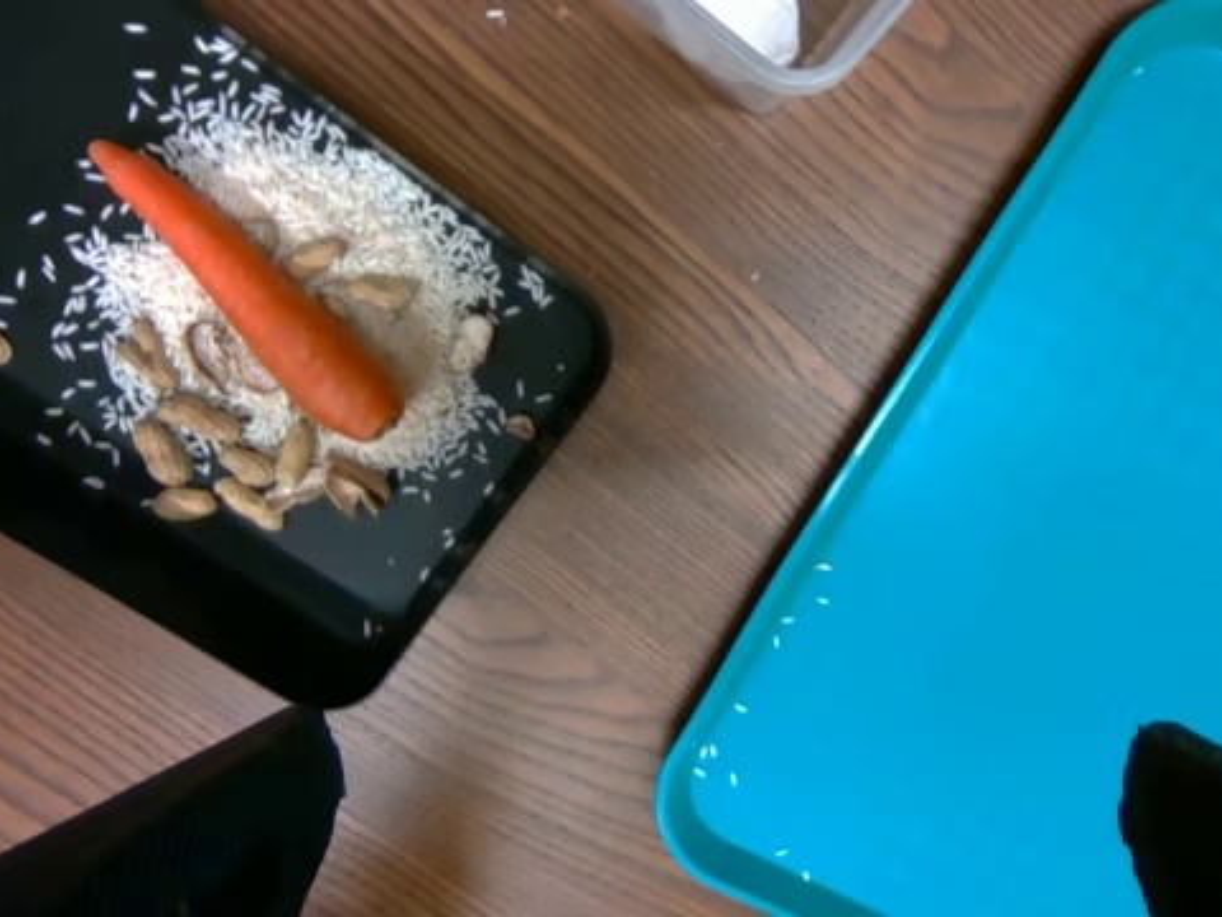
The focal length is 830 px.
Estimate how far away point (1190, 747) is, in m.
0.085
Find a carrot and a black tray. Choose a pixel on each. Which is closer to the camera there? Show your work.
Carrot: pixel (337, 383), depth ≈ 27.9 cm
Black tray: pixel (304, 602), depth ≈ 32.9 cm
Depths: 27.9 < 32.9
Closer: carrot
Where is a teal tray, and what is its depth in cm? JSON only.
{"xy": [1095, 559], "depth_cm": 35.3}
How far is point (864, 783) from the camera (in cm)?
36.7
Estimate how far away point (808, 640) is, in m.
0.350
